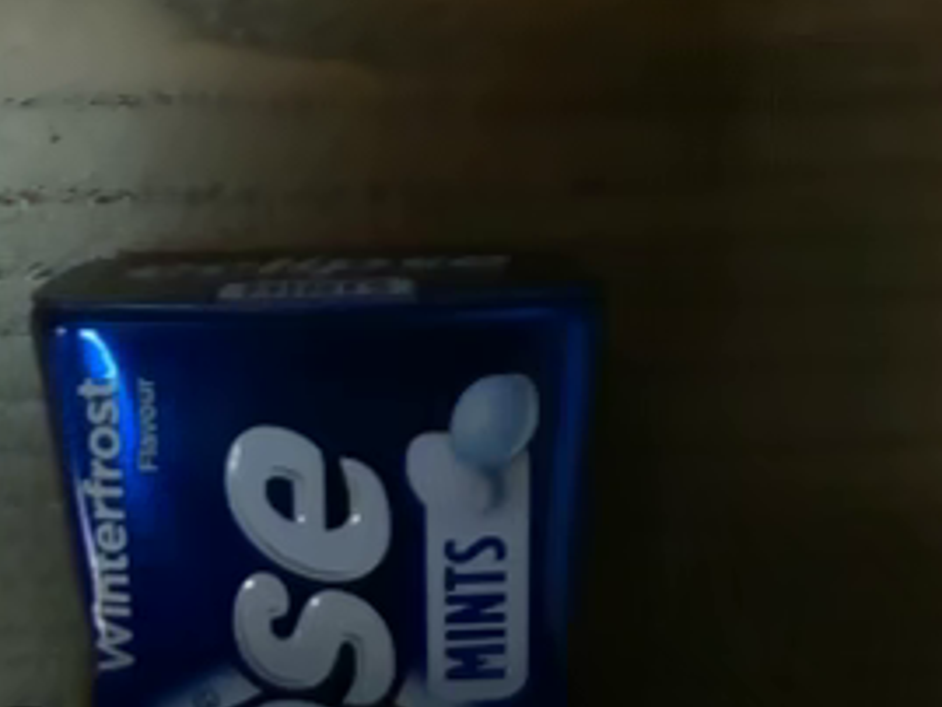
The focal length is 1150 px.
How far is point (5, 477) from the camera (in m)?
0.10
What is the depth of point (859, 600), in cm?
10.4
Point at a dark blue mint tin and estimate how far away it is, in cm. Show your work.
Location: (316, 407)
Edges: (92, 621), (565, 621)
Apparent span = 565 - 92 = 473 px
Real span ≈ 3.2 cm
Depth = focal length · real span / apparent span = 1150 · 3.2 / 473 = 7.8 cm
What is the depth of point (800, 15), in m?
0.09
